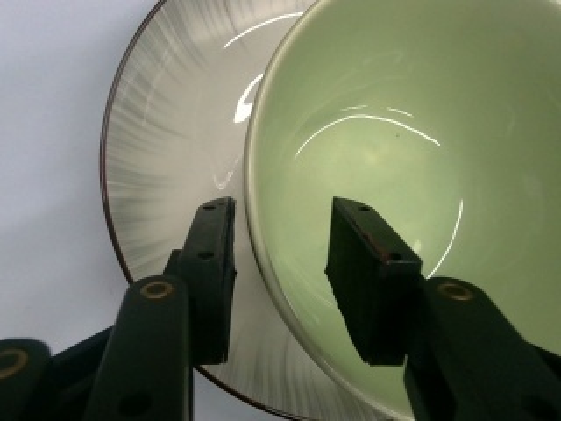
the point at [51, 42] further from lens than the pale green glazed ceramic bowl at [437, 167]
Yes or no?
No

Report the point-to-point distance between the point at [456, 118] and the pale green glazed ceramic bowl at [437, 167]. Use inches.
1.0 inches

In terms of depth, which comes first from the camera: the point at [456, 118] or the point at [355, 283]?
The point at [355, 283]

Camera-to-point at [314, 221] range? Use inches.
7.3 inches

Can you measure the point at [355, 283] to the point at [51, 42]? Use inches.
6.3 inches

